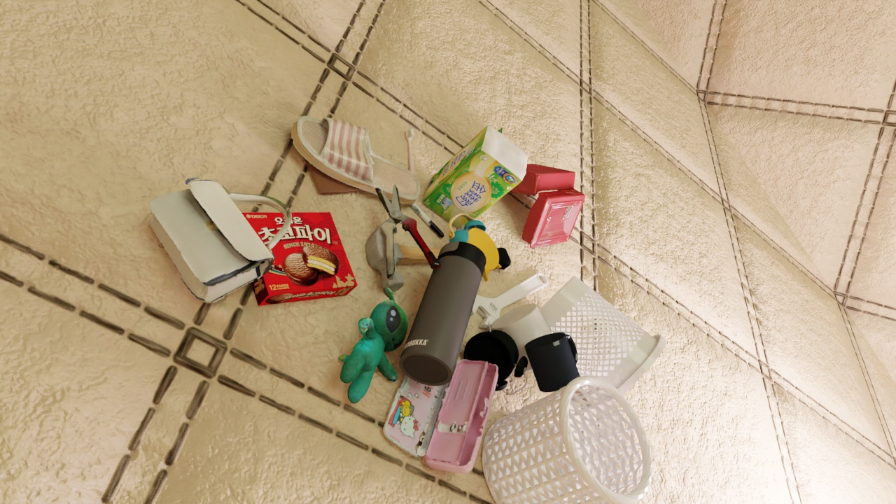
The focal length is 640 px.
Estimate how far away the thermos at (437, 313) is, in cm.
102.7
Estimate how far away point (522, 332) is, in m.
1.094
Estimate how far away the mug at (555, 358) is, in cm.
107.6
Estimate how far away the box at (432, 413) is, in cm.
99.6
